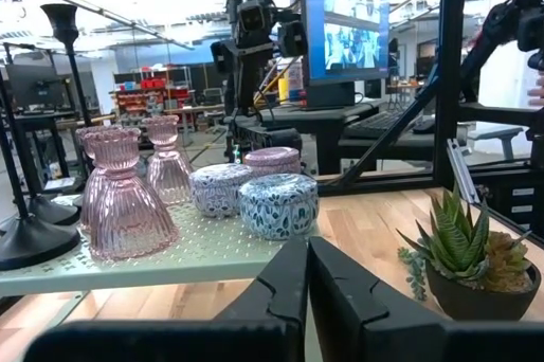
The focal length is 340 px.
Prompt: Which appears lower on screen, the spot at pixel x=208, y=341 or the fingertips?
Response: the spot at pixel x=208, y=341

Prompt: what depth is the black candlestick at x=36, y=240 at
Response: 28.1 cm

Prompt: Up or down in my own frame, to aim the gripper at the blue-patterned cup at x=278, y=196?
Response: down

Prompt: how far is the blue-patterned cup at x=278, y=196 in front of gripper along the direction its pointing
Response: 13.9 cm

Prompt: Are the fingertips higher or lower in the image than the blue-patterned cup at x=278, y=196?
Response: lower

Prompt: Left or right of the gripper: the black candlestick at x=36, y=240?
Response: left

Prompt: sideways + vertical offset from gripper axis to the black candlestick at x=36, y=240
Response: left 20.9 cm; down 7.9 cm

